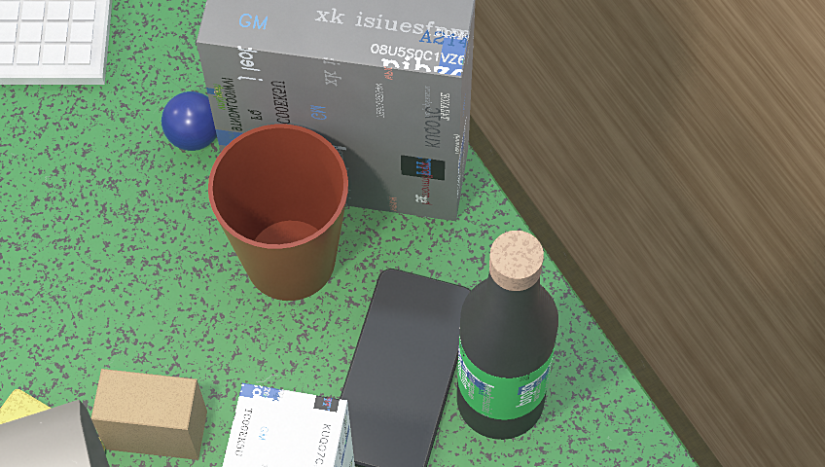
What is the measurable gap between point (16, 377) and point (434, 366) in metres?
0.287

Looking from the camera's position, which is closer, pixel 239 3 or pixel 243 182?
pixel 239 3

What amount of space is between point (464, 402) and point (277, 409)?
18.0cm

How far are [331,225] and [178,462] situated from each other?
0.197m

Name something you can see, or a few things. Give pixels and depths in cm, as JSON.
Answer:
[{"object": "ball", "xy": [189, 121], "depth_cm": 124.0}, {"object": "cup", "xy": [281, 207], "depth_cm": 123.1}]

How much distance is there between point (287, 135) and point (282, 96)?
41mm

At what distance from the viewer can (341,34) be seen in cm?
108.2

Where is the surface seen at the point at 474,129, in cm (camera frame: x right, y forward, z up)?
(8.3, 236.0, 14.0)

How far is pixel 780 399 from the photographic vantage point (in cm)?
187.3

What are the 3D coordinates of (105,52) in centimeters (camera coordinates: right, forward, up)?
(-22.8, 130.1, 13.5)

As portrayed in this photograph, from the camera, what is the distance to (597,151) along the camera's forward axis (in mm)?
1998

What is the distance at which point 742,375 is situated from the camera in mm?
1938

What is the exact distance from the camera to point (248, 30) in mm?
1083

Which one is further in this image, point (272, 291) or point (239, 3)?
point (272, 291)

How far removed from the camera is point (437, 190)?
120.9cm

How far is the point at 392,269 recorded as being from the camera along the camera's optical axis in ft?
4.021

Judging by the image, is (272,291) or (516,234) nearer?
(516,234)

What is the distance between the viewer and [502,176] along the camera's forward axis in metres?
2.329
